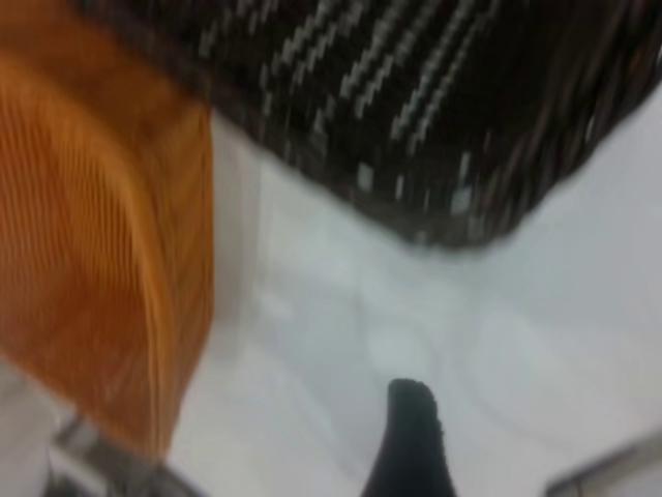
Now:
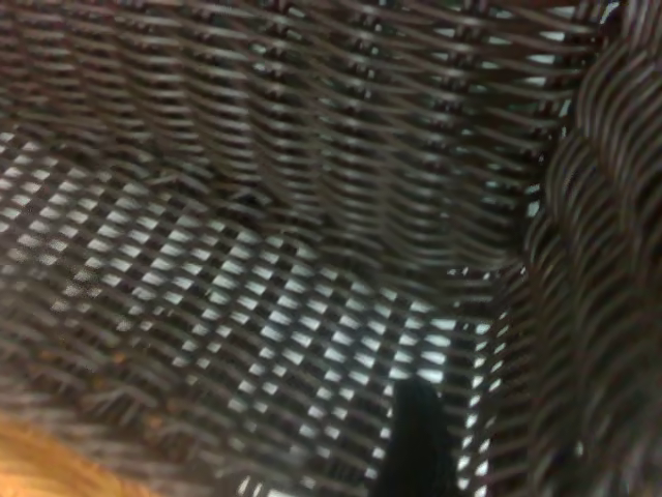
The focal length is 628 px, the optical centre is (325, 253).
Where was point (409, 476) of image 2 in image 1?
on the gripper
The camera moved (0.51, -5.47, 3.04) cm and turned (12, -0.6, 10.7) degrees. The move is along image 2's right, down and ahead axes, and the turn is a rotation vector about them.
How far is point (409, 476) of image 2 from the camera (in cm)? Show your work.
In image 1: it moves with the camera, so can't triangulate
Depth ≈ 9.0 cm
